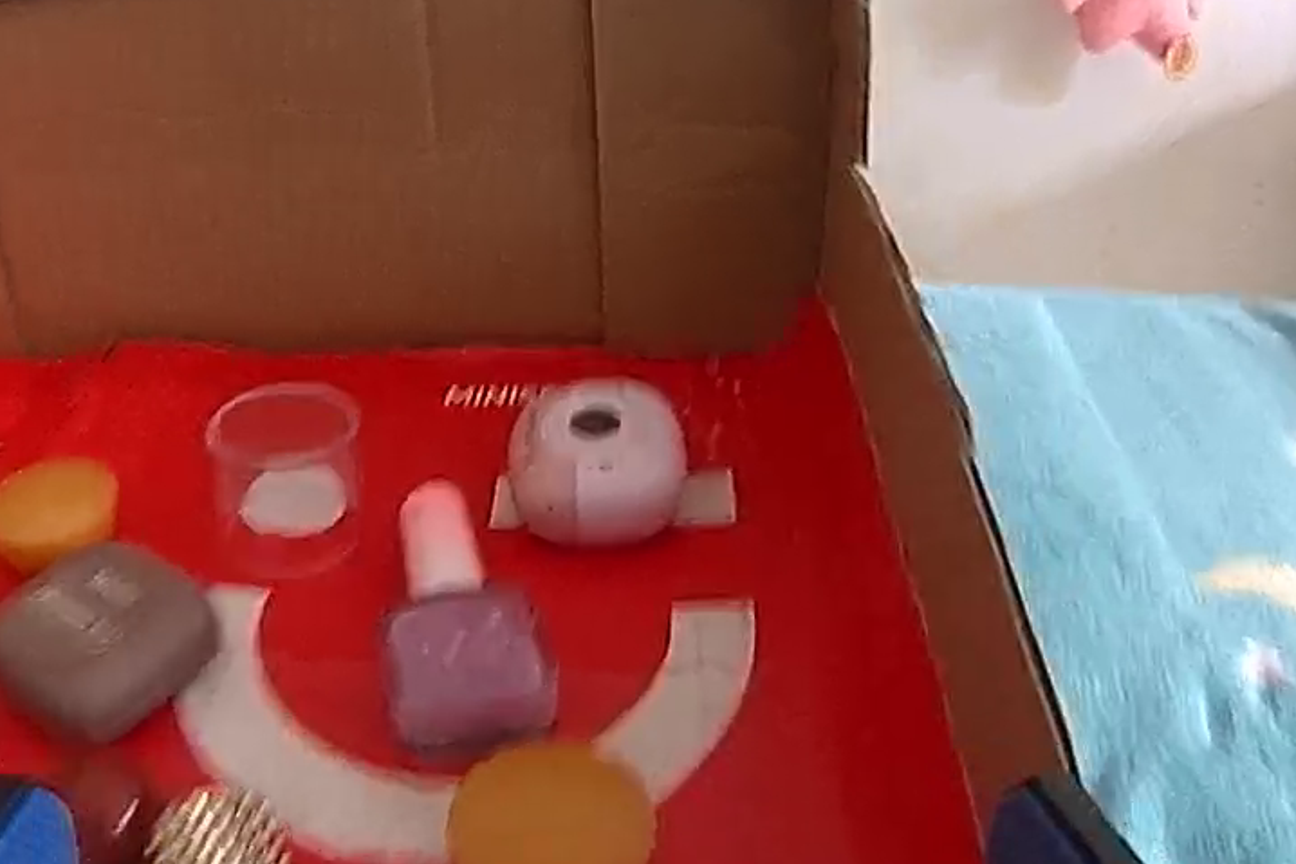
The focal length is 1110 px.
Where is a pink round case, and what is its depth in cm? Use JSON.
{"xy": [598, 462], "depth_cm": 27.4}
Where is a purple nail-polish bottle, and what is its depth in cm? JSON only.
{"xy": [462, 652], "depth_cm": 22.5}
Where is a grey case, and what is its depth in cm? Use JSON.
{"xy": [101, 634], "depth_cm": 22.8}
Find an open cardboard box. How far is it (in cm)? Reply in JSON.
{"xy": [345, 119], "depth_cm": 32.0}
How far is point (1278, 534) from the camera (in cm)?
27.0
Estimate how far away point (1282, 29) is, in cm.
95.6
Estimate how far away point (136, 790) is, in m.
0.194
